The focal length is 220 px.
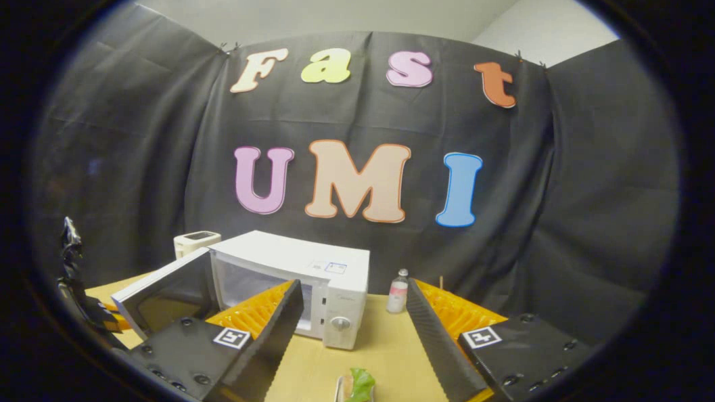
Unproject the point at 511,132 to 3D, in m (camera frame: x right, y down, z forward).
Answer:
(0.631, -0.308, 0.668)

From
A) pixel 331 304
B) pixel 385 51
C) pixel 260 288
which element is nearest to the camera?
pixel 331 304

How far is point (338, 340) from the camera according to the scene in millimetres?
432

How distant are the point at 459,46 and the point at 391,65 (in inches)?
14.44

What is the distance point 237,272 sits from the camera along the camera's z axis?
59.4 centimetres

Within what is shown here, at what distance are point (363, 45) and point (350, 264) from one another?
98.2 centimetres

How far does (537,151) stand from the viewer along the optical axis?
640 millimetres

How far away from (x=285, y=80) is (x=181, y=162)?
2.162 ft

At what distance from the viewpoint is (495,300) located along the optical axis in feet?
2.456

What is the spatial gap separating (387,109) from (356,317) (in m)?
0.763

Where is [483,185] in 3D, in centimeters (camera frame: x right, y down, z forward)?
(48.5, -6.4, 72.3)

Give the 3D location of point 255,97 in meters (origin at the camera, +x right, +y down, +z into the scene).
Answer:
(-0.461, -0.519, 0.781)

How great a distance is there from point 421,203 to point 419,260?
0.254m

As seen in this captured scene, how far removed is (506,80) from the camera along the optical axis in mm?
620

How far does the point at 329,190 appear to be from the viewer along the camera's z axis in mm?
785

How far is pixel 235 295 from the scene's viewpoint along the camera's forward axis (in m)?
0.535

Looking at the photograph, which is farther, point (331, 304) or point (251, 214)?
point (251, 214)

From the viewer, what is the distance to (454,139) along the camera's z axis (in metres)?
0.712

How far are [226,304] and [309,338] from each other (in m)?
0.272

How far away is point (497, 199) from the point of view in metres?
0.718

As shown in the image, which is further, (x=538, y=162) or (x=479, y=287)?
(x=479, y=287)

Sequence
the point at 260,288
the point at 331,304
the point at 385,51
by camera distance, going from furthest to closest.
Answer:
1. the point at 385,51
2. the point at 260,288
3. the point at 331,304
